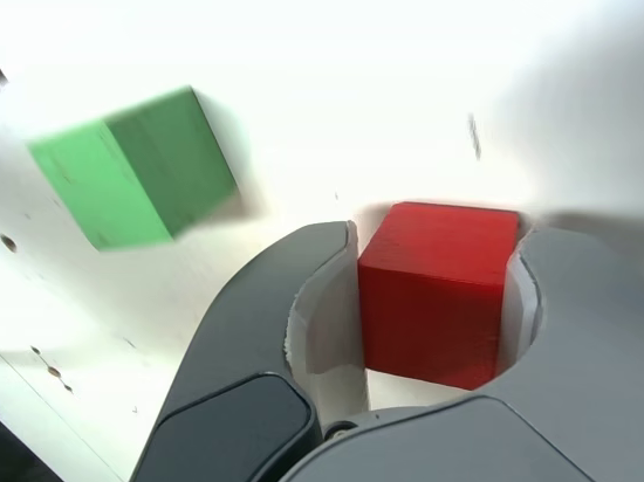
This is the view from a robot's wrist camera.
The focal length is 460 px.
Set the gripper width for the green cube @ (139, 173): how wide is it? 5.4 cm.
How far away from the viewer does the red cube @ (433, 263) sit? 11.4 cm.
